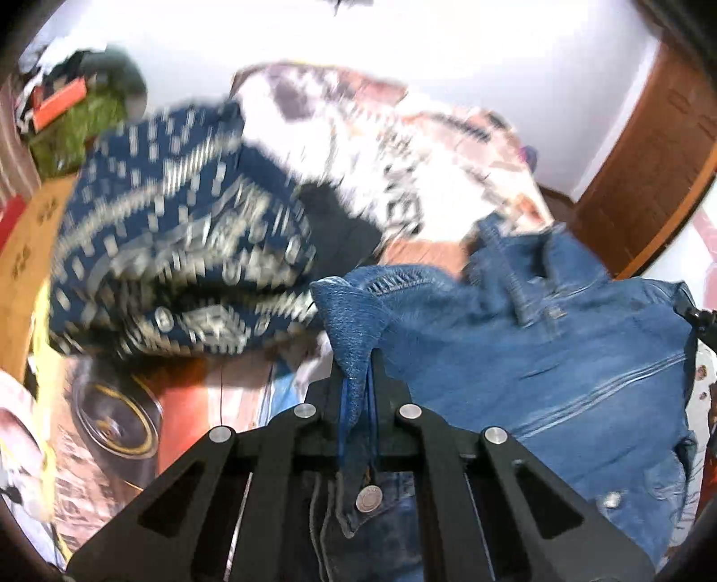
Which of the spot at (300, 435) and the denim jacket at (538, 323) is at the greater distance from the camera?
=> the denim jacket at (538, 323)
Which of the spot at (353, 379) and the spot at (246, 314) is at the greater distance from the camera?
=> the spot at (246, 314)
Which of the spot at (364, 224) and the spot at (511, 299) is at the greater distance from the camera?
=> the spot at (364, 224)
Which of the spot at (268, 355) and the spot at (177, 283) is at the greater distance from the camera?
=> the spot at (268, 355)
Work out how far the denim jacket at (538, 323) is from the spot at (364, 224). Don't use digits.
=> eight inches
